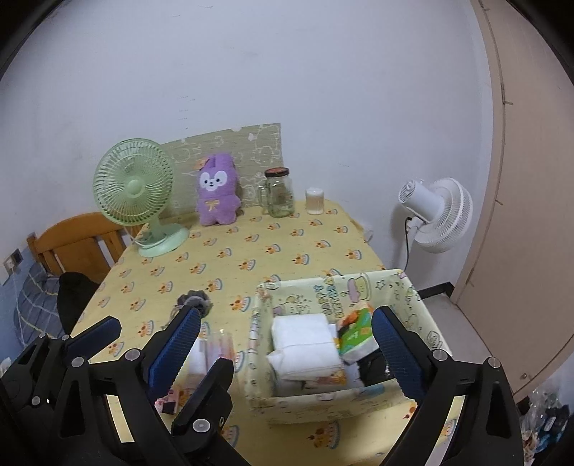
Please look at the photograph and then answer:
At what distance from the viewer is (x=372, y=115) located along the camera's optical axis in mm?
622

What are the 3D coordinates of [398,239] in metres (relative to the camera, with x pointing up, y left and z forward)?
(0.031, -0.508, 0.903)

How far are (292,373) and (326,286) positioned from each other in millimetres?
114

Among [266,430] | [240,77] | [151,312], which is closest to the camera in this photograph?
[266,430]

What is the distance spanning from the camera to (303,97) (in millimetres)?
581

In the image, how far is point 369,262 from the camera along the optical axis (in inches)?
17.36

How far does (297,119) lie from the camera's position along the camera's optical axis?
24.36 inches

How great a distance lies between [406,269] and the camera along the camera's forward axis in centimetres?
100.9

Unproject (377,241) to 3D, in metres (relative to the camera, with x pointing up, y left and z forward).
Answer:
(0.025, -0.399, 0.894)

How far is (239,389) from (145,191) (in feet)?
1.48

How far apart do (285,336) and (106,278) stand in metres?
0.54

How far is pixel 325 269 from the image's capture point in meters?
0.43

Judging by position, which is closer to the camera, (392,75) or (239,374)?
(239,374)

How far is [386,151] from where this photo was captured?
0.69 m

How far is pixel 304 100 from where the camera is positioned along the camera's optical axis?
587mm

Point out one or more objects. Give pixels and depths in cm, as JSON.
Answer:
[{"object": "fabric basket", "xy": [323, 398], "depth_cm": 14.3}]

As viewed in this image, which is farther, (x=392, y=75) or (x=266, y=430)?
(x=392, y=75)

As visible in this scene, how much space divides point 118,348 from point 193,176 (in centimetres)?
57.4
